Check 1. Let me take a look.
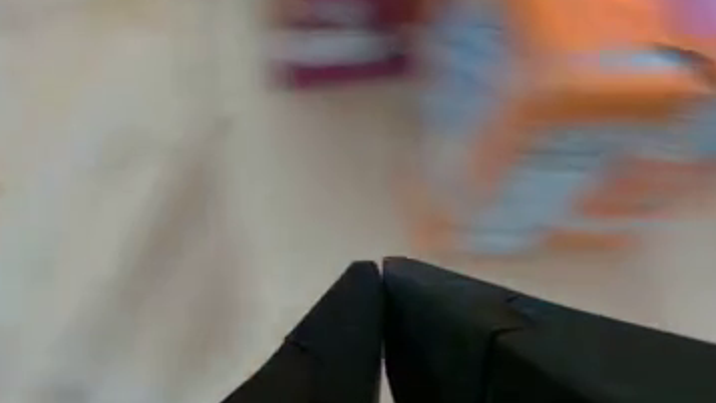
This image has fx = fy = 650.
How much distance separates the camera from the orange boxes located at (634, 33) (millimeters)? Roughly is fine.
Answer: 163 millimetres
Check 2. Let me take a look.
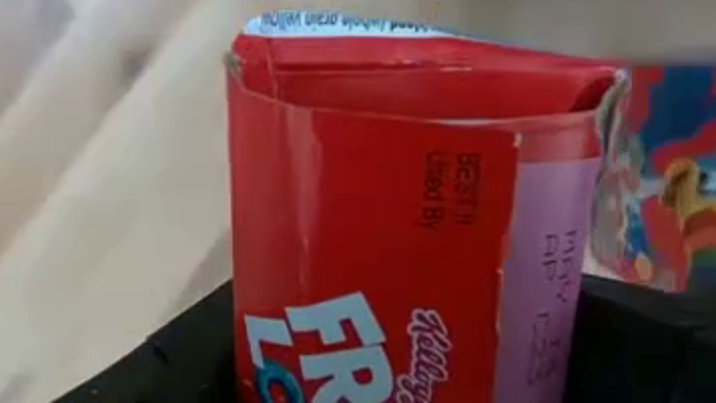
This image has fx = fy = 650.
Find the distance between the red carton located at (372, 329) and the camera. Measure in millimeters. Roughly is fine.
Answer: 66 millimetres
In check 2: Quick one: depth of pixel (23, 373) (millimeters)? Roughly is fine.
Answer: 351 millimetres
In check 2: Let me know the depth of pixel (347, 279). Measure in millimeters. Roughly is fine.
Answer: 65 millimetres
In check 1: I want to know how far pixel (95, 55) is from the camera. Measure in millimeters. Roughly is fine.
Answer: 444 millimetres
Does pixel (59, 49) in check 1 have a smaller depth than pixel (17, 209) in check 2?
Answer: no
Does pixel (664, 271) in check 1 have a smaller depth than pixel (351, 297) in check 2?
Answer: no
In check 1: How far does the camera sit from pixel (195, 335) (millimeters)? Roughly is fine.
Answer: 373 millimetres
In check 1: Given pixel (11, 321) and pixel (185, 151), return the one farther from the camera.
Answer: pixel (185, 151)
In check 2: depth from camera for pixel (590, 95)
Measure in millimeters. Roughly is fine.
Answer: 67 millimetres
